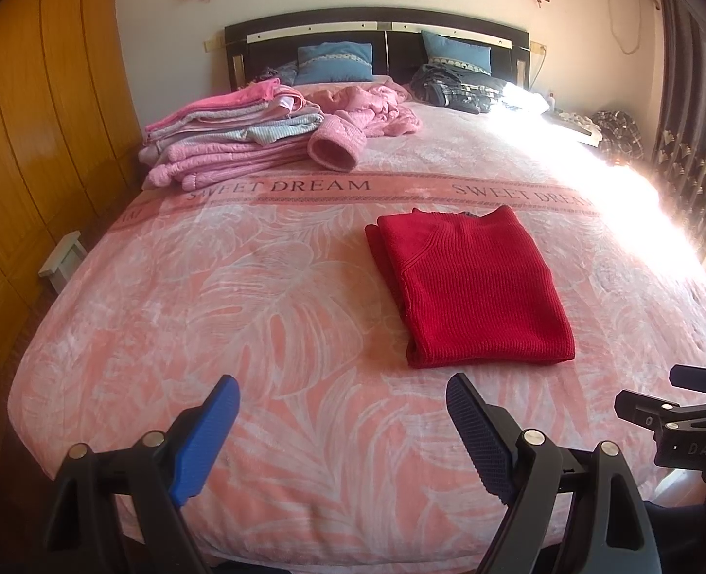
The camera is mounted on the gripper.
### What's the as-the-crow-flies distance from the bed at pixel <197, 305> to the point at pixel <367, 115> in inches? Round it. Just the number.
31

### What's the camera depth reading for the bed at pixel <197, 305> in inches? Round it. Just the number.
14

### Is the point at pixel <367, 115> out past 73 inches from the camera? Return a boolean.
False

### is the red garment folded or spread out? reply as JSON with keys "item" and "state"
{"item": "red garment", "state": "folded"}

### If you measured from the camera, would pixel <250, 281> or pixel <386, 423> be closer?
pixel <386, 423>

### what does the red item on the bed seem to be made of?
It seems to be made of ribbed knit fabric, like wool or a similar yarn.

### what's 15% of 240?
36

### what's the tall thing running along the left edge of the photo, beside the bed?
It looks like a row of yellowish-brown wooden panels, possibly wardrobe doors.

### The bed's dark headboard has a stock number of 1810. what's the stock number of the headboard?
It's 1810.

